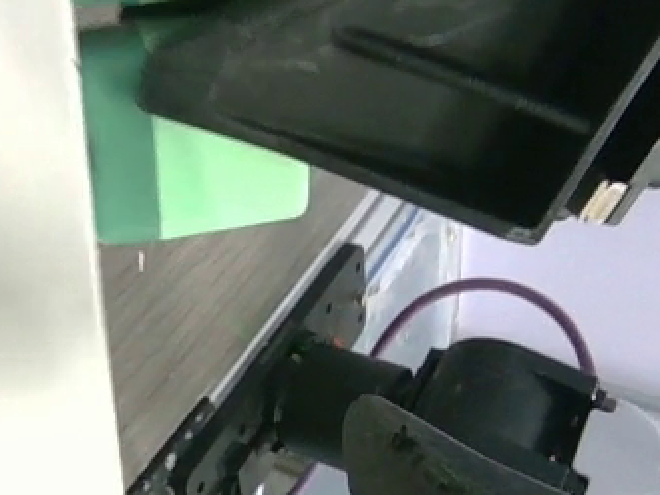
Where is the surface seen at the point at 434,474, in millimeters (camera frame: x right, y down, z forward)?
(12, 28, 108)

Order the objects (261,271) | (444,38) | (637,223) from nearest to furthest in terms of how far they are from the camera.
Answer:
(444,38) < (261,271) < (637,223)

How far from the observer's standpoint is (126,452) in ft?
1.149

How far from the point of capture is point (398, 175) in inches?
6.70

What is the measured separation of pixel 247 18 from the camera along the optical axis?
14.9cm

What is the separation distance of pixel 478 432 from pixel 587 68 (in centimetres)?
25.7

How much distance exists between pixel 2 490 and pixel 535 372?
308 mm

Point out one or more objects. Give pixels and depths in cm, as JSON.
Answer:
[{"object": "green plug", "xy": [189, 175], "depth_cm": 16.3}]

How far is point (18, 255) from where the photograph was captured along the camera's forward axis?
0.452ft

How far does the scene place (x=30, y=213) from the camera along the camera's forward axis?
0.447ft

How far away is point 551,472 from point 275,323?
0.152 meters

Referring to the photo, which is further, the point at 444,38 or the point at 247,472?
the point at 247,472

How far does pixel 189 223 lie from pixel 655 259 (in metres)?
0.602

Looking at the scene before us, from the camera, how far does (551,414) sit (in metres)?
0.408

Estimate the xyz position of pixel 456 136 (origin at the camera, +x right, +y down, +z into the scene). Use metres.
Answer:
(0.022, -0.021, 0.172)

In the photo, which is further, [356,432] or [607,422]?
[607,422]

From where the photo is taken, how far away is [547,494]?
102mm

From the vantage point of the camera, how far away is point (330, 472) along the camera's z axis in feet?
1.955
